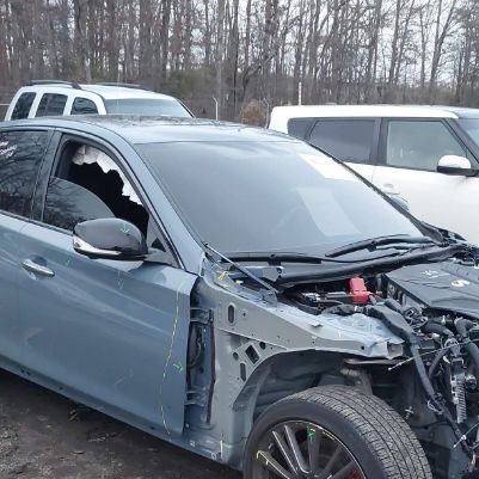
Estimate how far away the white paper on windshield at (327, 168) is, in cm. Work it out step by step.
Endpoints: (299, 155), (355, 176)
True size ≈ 36.3 cm
Size in pixels = √((355 − 299)² + (176 − 155)²) = 60 px
Focal length ≈ 820 px
Distance = focal length × true size / size in pixels = 820 × 36.3 / 60 = 496.1 cm
